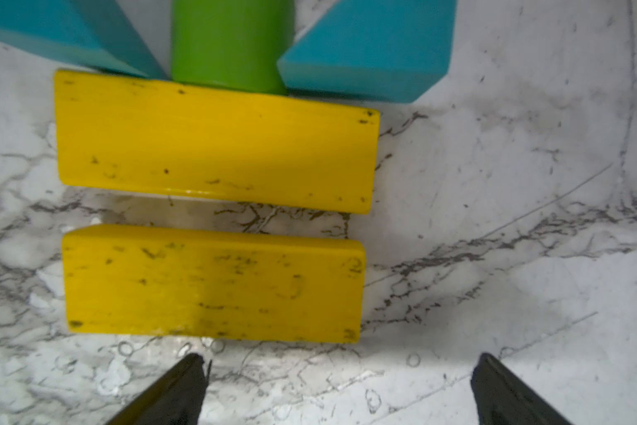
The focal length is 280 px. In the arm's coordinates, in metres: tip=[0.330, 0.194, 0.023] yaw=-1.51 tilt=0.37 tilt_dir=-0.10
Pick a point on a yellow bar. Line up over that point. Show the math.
Yellow bar: at (148, 136)
Spot straight below the gripper: (342, 355)
Error right in the picture ≈ -0.056 m
Error up in the picture ≈ 0.073 m
Picture right, in the arm's axes = (cos(yaw), sin(yaw)) = (cos(-1.51), sin(-1.51)) = (0.061, -0.998)
Picture up, in the arm's axes = (-sin(yaw), cos(yaw)) = (0.998, 0.061)
Move = error right * picture right + error up * picture up = -0.056 * (0.061, -0.998) + 0.073 * (0.998, 0.061) = (0.069, 0.060) m
Goal = tip + move = (0.330, 0.194) + (0.069, 0.060) = (0.399, 0.254) m
Length of the move = sqrt(0.069^2 + 0.060^2) = 0.091 m
Lined up before the move (within 0.02 m)? 0.091 >= 0.02, so no
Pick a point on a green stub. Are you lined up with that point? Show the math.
Green stub: at (231, 10)
Spot straight below the gripper: (342, 355)
Error right in the picture ≈ -0.032 m
Error up in the picture ≈ 0.102 m
Picture right, in the arm's axes = (cos(yaw), sin(yaw)) = (cos(-1.51), sin(-1.51)) = (0.061, -0.998)
Picture up, in the arm's axes = (-sin(yaw), cos(yaw)) = (0.998, 0.061)
Move = error right * picture right + error up * picture up = -0.032 * (0.061, -0.998) + 0.102 * (0.998, 0.061) = (0.100, 0.038) m
Goal = tip + move = (0.330, 0.194) + (0.100, 0.038) = (0.430, 0.232) m
Length of the move = sqrt(0.100^2 + 0.038^2) = 0.107 m
Lined up (within 0.02 m)? 0.107 >= 0.02, so no
